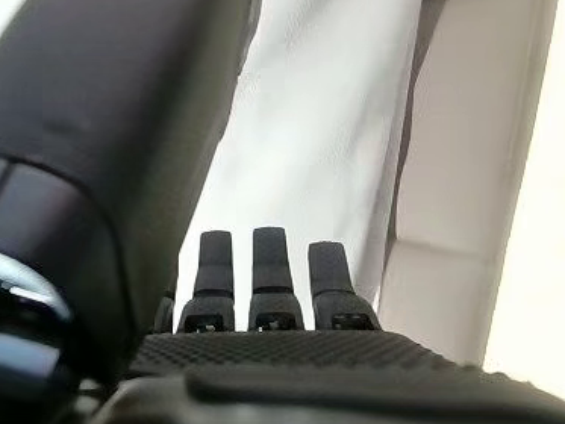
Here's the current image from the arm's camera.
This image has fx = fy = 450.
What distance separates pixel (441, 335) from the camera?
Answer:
Around 0.522 metres.
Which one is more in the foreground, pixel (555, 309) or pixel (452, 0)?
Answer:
Pixel (452, 0).
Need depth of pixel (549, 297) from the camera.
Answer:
Around 0.691 metres.
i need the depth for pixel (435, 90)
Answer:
Around 0.459 metres.
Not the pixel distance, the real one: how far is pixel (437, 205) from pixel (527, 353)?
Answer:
Around 0.358 metres.
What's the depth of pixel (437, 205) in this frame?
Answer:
Around 0.486 metres.
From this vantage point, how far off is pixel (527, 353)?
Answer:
Around 0.714 metres.
